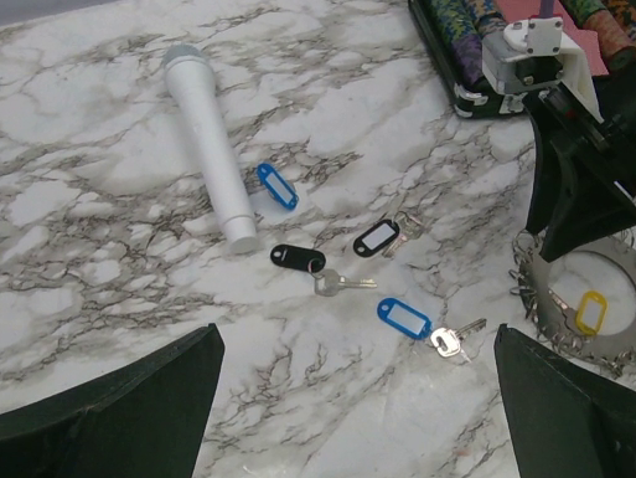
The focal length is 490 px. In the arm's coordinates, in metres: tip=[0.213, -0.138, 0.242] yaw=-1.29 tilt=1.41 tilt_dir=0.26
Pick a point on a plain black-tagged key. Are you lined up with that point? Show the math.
Plain black-tagged key: at (290, 257)
Going straight down, the gripper lands at: (332, 469)
Error right in the picture: about -0.043 m
Error up in the picture: about 0.171 m
Picture right, in the arm's axes = (cos(yaw), sin(yaw)) = (cos(-1.29), sin(-1.29)) = (0.277, -0.961)
Picture up, in the arm's axes = (-sin(yaw), cos(yaw)) = (0.961, 0.277)
Move = error right * picture right + error up * picture up = -0.043 * (0.277, -0.961) + 0.171 * (0.961, 0.277) = (0.152, 0.089) m
New position = tip + move = (0.213, -0.138) + (0.152, 0.089) = (0.365, -0.049) m
Length of the move = sqrt(0.152^2 + 0.089^2) = 0.176 m
Lined up (within 0.02 m)? 0.176 >= 0.02, so no
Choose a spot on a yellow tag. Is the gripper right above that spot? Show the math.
Yellow tag: at (593, 307)
Going straight down, the gripper lands at: (332, 469)
Error right in the picture: about 0.226 m
Error up in the picture: about 0.139 m
Picture right, in the arm's axes = (cos(yaw), sin(yaw)) = (cos(-1.29), sin(-1.29)) = (0.277, -0.961)
Picture up, in the arm's axes = (-sin(yaw), cos(yaw)) = (0.961, 0.277)
Move = error right * picture right + error up * picture up = 0.226 * (0.277, -0.961) + 0.139 * (0.961, 0.277) = (0.196, -0.179) m
New position = tip + move = (0.213, -0.138) + (0.196, -0.179) = (0.409, -0.317) m
Length of the move = sqrt(0.196^2 + (-0.179)^2) = 0.265 m
Lined up (within 0.02 m)? 0.265 >= 0.02, so no
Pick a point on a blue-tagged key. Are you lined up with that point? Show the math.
Blue-tagged key: at (282, 191)
Going straight down, the gripper lands at: (332, 469)
Error right in the picture: about -0.057 m
Error up in the picture: about 0.232 m
Picture right, in the arm's axes = (cos(yaw), sin(yaw)) = (cos(-1.29), sin(-1.29)) = (0.277, -0.961)
Picture up, in the arm's axes = (-sin(yaw), cos(yaw)) = (0.961, 0.277)
Move = error right * picture right + error up * picture up = -0.057 * (0.277, -0.961) + 0.232 * (0.961, 0.277) = (0.207, 0.119) m
New position = tip + move = (0.213, -0.138) + (0.207, 0.119) = (0.420, -0.019) m
Length of the move = sqrt(0.207^2 + 0.119^2) = 0.239 m
Lined up (within 0.02 m)? 0.239 >= 0.02, so no
